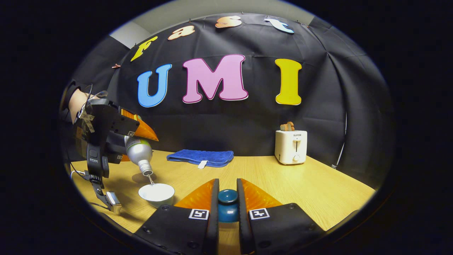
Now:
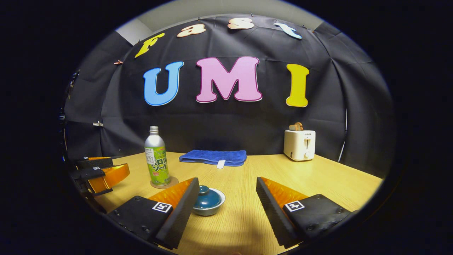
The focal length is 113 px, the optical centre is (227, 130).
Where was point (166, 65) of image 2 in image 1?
[156, 68]
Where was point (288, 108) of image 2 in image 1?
[278, 106]
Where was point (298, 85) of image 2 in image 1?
[288, 81]
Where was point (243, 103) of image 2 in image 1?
[229, 102]
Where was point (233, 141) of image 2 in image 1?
[219, 142]
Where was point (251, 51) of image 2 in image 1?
[237, 49]
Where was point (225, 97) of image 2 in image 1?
[210, 96]
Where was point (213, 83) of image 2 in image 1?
[198, 83]
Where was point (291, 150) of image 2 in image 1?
[279, 152]
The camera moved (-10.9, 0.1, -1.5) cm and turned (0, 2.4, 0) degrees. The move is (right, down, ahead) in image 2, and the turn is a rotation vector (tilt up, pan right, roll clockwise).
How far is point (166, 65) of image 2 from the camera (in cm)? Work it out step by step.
Match in image 1: (156, 68)
Lens distortion: too large to triangulate
Depth ≈ 56.4 cm
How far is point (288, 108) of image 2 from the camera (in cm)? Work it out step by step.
Match in image 1: (278, 106)
Lens distortion: too large to triangulate
Depth ≈ 60.5 cm
